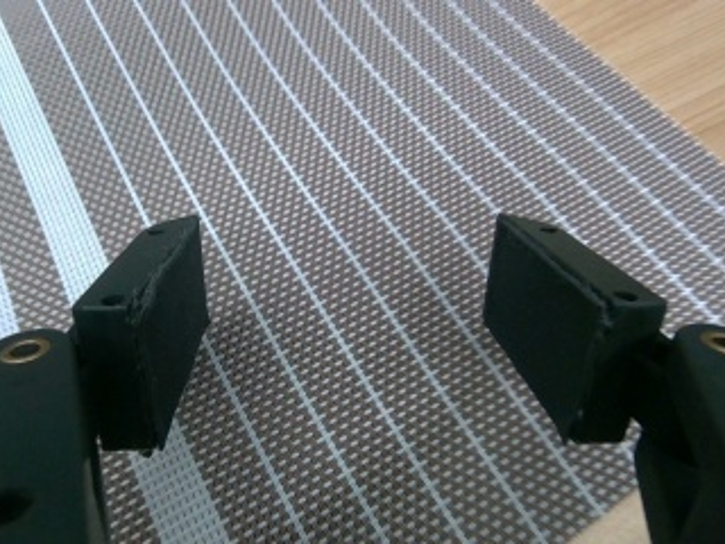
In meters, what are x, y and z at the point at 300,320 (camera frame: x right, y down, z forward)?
(-0.015, 0.011, 0.114)

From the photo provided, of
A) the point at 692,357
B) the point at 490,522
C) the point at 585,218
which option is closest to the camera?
the point at 692,357

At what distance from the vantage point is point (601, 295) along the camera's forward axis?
7.5 centimetres

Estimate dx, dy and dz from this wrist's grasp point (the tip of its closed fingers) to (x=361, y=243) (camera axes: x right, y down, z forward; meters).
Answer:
(0.004, -0.003, 0.017)

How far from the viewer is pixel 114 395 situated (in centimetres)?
6.9

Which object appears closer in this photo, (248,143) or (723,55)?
(248,143)

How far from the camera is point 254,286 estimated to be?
0.383 ft

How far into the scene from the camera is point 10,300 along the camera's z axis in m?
0.109

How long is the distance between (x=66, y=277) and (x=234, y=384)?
50mm

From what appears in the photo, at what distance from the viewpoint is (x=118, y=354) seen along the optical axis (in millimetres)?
67

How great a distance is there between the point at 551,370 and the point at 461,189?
0.207ft

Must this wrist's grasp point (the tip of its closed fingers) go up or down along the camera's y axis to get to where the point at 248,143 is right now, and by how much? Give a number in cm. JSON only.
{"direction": "up", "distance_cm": 3.1}

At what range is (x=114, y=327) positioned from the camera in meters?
0.066

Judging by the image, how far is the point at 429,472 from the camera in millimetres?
102

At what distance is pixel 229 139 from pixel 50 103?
5.5 cm

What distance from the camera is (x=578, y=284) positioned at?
0.079 m

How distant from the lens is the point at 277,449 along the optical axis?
101 millimetres

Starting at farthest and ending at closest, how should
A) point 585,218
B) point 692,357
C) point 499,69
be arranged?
point 499,69 → point 585,218 → point 692,357

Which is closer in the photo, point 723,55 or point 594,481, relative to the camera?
point 594,481

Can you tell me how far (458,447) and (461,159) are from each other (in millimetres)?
76

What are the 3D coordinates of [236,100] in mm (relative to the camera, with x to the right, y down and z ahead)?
(-37, -50, 142)

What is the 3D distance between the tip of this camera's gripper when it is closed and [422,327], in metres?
0.027

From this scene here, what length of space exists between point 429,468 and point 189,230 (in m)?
0.068

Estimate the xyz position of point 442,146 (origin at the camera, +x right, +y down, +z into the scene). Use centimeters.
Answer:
(2.2, -3.5, 14.1)

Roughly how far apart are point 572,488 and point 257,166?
10.6cm

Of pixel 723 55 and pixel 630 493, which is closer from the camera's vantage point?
pixel 630 493

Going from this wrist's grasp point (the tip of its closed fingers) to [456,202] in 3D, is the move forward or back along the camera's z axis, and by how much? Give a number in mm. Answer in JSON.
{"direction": "forward", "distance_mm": 25}
